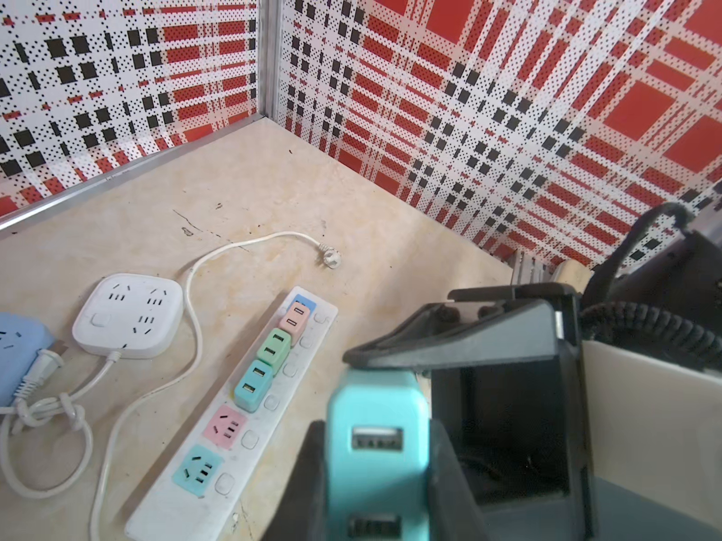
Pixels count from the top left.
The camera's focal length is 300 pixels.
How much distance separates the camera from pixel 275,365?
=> ~36 centimetres
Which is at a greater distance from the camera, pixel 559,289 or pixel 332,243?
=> Pixel 332,243
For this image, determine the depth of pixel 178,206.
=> ~54 centimetres
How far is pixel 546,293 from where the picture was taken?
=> ~13 centimetres
